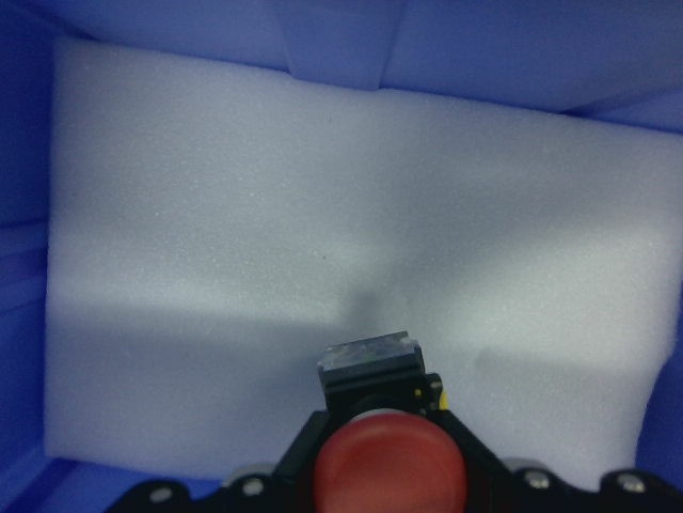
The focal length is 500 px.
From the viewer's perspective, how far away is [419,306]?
20.6cm

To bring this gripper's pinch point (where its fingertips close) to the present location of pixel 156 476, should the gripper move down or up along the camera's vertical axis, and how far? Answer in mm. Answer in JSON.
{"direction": "down", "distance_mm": 38}

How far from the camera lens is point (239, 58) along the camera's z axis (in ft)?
0.598

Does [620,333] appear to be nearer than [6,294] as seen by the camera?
No

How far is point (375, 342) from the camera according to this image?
183 millimetres

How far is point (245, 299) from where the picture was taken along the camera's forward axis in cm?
20.5

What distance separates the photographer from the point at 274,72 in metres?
0.191

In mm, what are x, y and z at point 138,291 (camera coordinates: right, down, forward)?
(-84, 14, 204)

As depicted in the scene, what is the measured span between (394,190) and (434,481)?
0.382ft

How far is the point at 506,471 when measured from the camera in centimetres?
11.2

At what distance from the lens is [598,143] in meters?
0.195

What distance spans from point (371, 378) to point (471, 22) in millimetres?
107

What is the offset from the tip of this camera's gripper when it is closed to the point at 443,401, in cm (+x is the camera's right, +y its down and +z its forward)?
(2.0, -1.1, 0.0)

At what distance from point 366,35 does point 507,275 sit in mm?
114

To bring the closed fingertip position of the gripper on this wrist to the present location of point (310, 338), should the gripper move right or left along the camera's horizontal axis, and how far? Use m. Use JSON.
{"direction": "left", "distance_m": 0.026}

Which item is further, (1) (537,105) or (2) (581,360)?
(2) (581,360)

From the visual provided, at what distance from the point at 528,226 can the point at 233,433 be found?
152 mm

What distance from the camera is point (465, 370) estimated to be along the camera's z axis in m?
0.210

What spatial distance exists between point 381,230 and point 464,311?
4.9cm

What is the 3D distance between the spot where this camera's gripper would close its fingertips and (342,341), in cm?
5.4

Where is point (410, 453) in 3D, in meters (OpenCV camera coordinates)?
(0.016, 0.047, 0.119)

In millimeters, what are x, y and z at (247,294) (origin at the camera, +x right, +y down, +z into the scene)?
(-40, 16, 204)

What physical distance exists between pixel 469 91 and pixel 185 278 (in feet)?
0.433

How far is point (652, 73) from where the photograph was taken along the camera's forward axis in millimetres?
136
